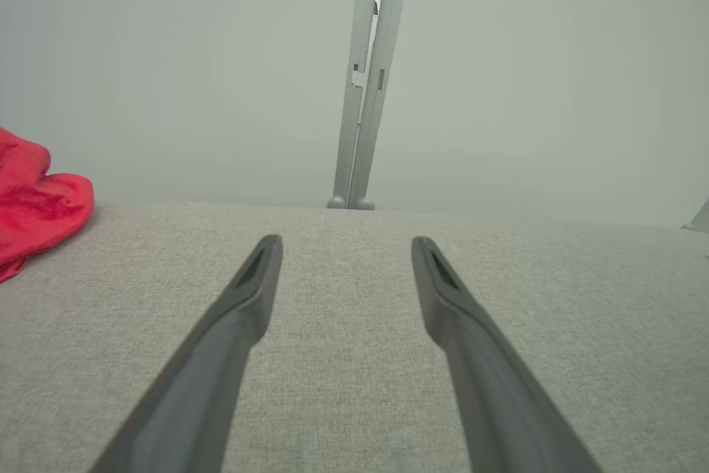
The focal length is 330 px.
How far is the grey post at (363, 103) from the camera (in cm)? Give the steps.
Real span ≈ 7.6 cm
Edges: (343, 101), (383, 106)
Span in the image = √((383 − 343)² + (106 − 101)²) = 40 px
Distance = focal length × real span / span in the image = 330 × 7.6 / 40 = 62.7 cm
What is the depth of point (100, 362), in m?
0.18
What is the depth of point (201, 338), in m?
0.07
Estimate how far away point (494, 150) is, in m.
0.68
